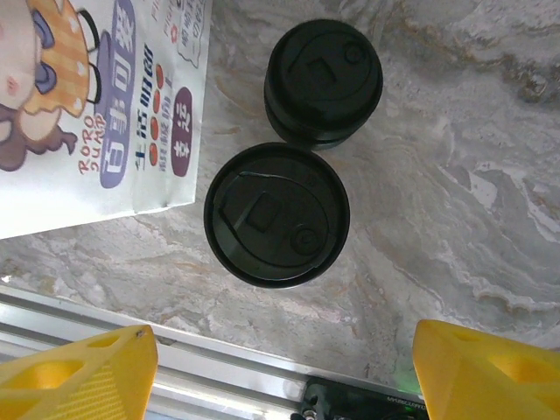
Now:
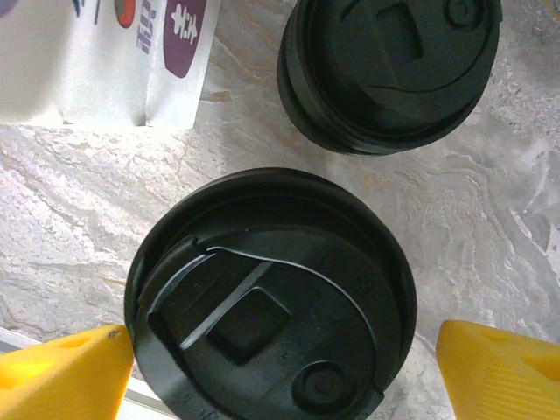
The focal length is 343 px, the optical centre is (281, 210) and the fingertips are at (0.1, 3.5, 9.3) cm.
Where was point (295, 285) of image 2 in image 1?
[281, 187]
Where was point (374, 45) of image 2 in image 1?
[309, 81]
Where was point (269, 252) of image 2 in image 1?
[266, 172]
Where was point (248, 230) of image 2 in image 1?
[256, 162]
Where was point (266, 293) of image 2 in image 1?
[269, 194]
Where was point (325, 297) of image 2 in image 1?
[295, 191]
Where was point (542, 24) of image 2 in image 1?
[421, 49]
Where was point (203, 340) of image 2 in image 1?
[244, 223]
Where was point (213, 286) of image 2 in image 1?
[244, 194]
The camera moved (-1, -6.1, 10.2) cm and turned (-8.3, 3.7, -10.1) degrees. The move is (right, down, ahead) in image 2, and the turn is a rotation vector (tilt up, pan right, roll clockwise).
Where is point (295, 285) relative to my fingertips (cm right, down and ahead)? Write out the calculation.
In image 1: (281, 187)
Lens distortion: small
Corrected for the turn = (281, 187) rotated by (8.3, -3.7, 10.1) degrees = (267, 135)
Shift in y = 135 - 285 = -150 px
Pixels from centre = 135 - 210 = -75 px
Depth = (focal length * move down - pixels from centre * move ahead) / shift = (343 * (-6.1) - (-75) * 10.2) / (-150) = (-2092.3 - (-765)) / (-150) = -1327.3 / (-150) = 8.8 cm
Right of the camera = (x - centre x) * depth / focal length = (295 - 281) * 8.8 / 343 = 0.4 cm
Down from the camera = (y - centre y) * depth / focal length = (285 - 210) * 8.8 / 343 = 1.9 cm
Offset = (right, down, depth) - fingertips = (0.4, 1.9, 8.8) - (0.1, 3.5, 9.3) = (0.3, -1.6, -0.5) cm
If I closed now, would that point be between the fingertips? maybe
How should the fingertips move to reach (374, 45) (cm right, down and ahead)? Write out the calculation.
In image 1: (309, 81)
Lens distortion: small
Corrected for the turn = (309, 81) rotated by (8.3, -3.7, 10.1) degrees = (316, 27)
Shift in x = 316 - 374 = -58 px
Pixels from centre = 316 - 281 = 35 px
Depth = (focal length * move right - pixels from centre * move ahead) / shift = (343 * (-1) - 35 * 10.2) / (-58) = (-343 - 357) / (-58) = -700 / (-58) = 12.1 cm
Right of the camera = (x - centre x) * depth / focal length = (374 - 281) * 12.1 / 343 = 3.3 cm
Down from the camera = (y - centre y) * depth / focal length = (45 - 210) * 12.1 / 343 = -5.8 cm
Offset = (right, down, depth) - fingertips = (3.3, -5.8, 12.1) - (0.1, 3.5, 9.3) = (3.2, -9.3, 2.8) cm
If I closed now, would that point be between the fingertips? no
